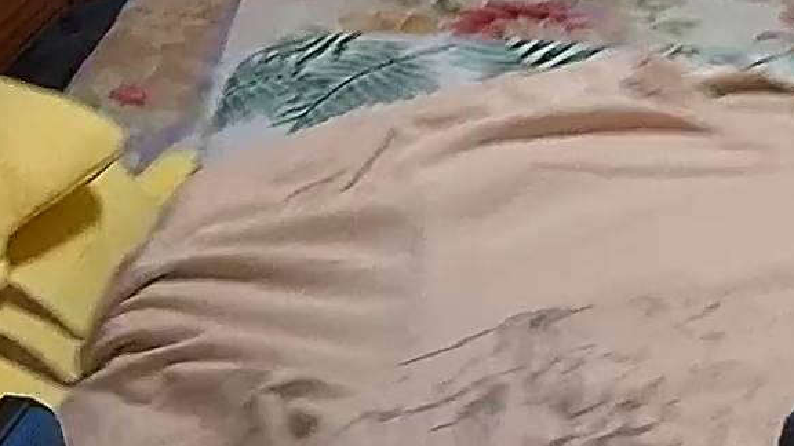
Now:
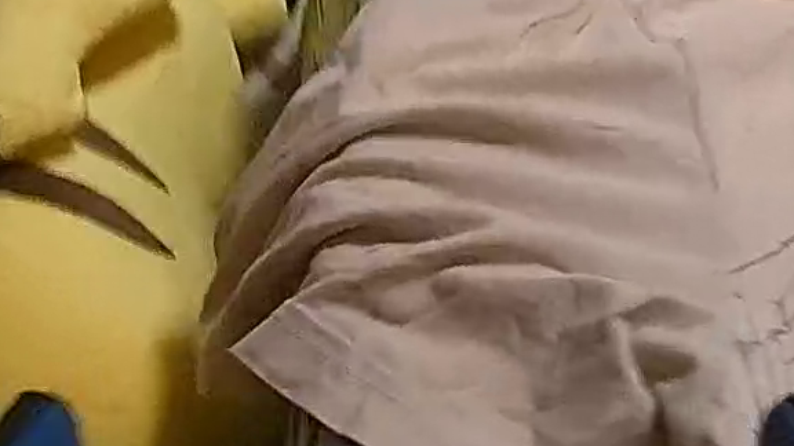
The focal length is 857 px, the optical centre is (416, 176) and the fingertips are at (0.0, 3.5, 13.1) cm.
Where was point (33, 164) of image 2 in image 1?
out of view
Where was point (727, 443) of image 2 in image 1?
out of view
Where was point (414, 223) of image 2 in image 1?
[161, 337]
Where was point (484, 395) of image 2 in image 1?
out of view
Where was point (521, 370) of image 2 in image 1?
[216, 433]
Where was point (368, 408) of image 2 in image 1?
out of view
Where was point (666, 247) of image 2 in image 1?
[350, 346]
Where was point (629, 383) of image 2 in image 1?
[272, 437]
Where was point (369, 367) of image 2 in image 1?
[115, 431]
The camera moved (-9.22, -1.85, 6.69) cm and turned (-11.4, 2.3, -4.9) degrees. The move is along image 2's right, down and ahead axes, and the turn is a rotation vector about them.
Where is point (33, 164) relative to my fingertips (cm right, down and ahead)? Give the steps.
Match in image 1: out of view, so can't triangulate
Depth: about 29.7 cm
Right of the camera: about -14.3 cm
Down from the camera: about -0.4 cm
From the fingertips = (right, down, depth) - fingertips = (-14.3, -0.4, 29.7) - (0.0, 3.5, 13.1) = (-14.3, -3.9, 16.6) cm
Is that point where the fingertips would close? no
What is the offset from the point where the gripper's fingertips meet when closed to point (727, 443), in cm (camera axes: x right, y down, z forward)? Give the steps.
Match in image 1: out of view, so can't triangulate
Depth: about 15.4 cm
Right of the camera: about 6.1 cm
Down from the camera: about 5.3 cm
From the fingertips = (right, down, depth) - fingertips = (6.1, 5.3, 15.4) - (0.0, 3.5, 13.1) = (6.1, 1.8, 2.3) cm
Is that point where the fingertips would close? no
